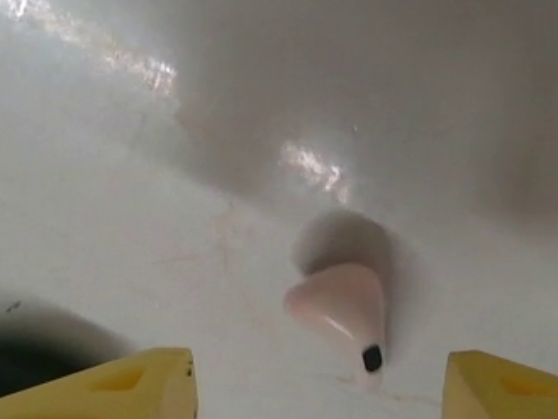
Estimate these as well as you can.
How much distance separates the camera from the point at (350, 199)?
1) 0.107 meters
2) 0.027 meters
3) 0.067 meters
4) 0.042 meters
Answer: 1
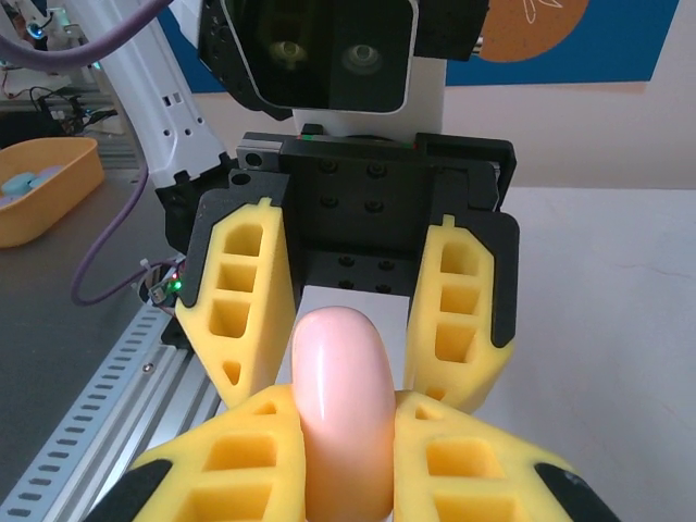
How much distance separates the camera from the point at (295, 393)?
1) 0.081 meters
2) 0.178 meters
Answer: 1
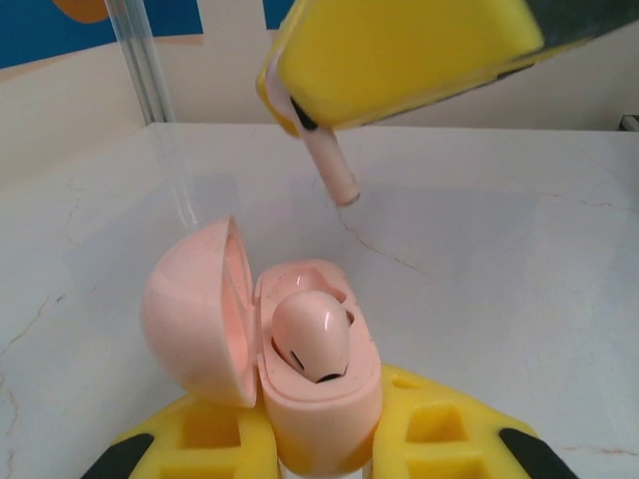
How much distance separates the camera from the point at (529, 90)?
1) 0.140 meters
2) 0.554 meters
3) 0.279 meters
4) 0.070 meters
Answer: 2
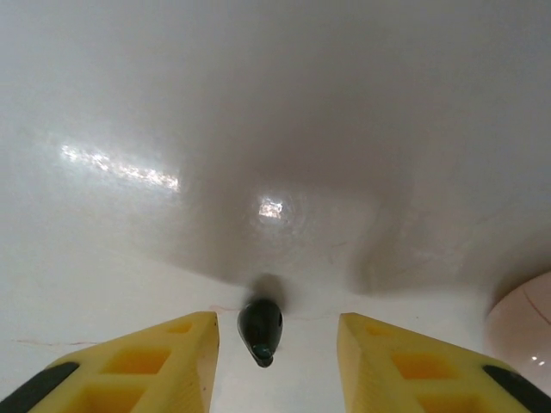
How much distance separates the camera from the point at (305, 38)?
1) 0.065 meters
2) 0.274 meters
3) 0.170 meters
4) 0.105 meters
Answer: 1
